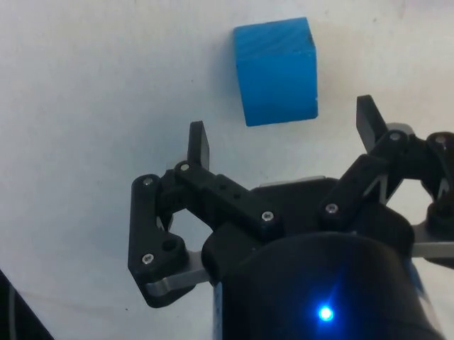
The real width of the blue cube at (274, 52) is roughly 0.048 metres.
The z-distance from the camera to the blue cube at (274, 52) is 0.265 metres.
